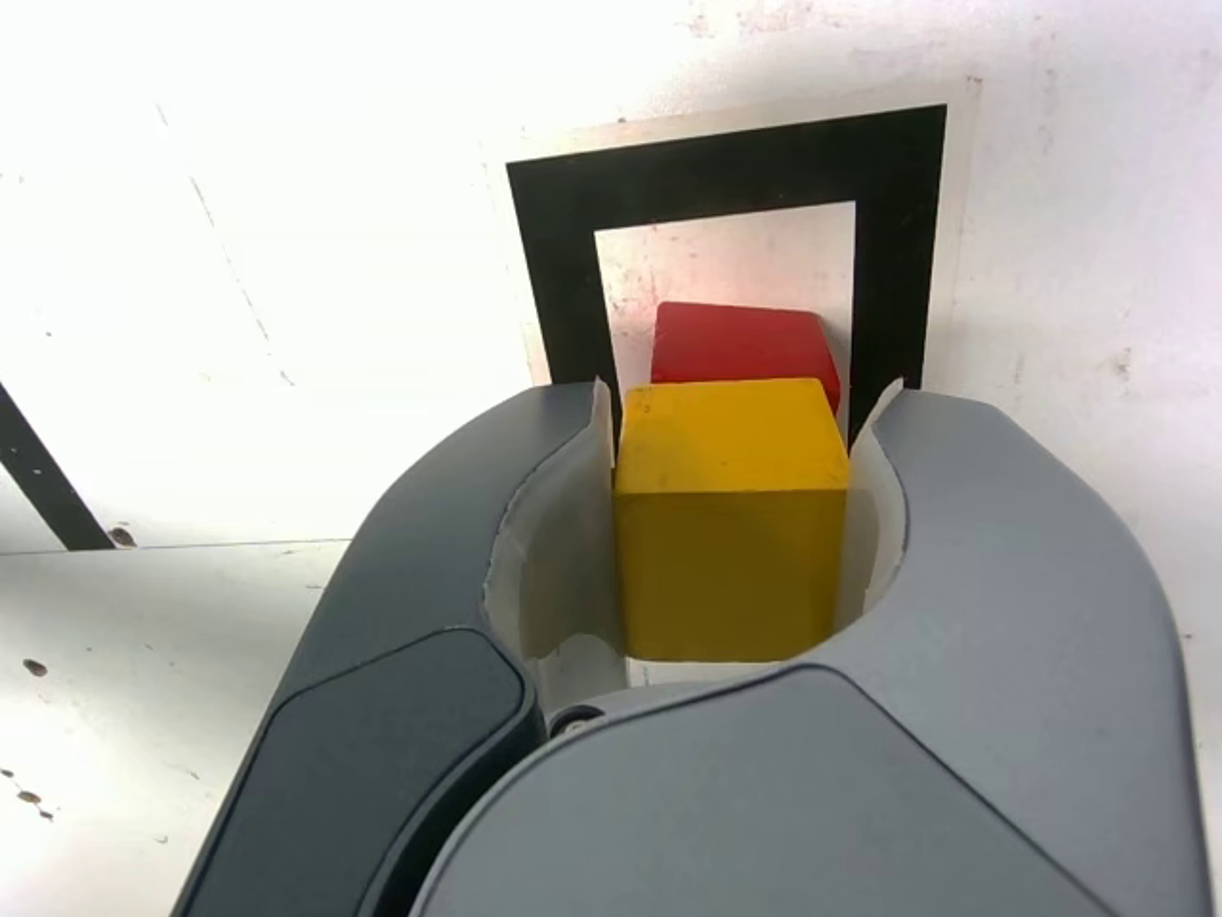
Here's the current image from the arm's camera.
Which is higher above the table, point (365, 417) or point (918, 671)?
point (918, 671)
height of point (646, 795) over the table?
about 5.8 inches
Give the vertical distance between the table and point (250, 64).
about 0.0 inches
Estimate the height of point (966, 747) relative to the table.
about 5.6 inches
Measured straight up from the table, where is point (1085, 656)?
about 5.3 inches
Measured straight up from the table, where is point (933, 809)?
about 5.8 inches
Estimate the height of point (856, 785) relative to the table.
about 5.8 inches
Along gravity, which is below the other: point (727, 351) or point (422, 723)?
point (727, 351)
